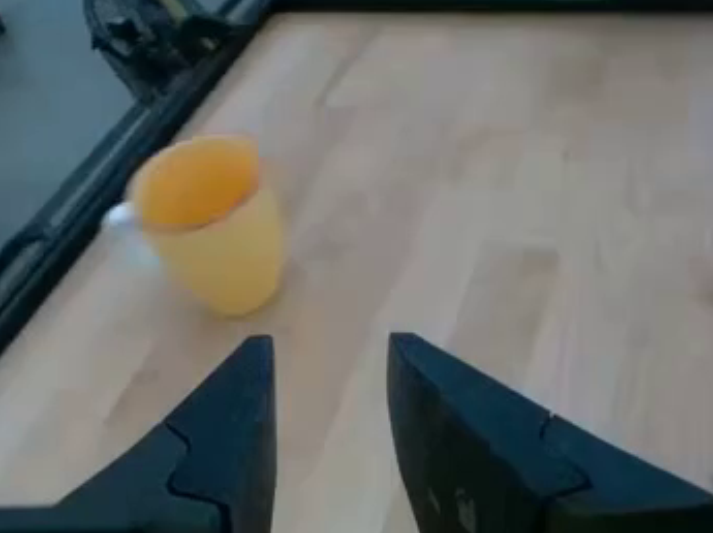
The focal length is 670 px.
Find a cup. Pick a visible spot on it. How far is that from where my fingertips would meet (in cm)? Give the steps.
Where the fingertips would meet: pixel (325, 355), depth ≈ 11.0 cm
Cup: pixel (201, 176), depth ≈ 43.6 cm
Ahead = object depth − fingertip depth = 43.6 − 11.0 = 32.6 cm
Right of the fingertips ≈ -5.1 cm
Down from the fingertips ≈ -5.9 cm
Straight-line distance = √(ahead² + right² + down²) = √(32.6² + (-5.1)² + (-5.9)²) = 33.5 cm
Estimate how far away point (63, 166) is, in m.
2.309
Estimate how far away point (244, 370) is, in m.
0.090
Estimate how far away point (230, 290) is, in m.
0.424
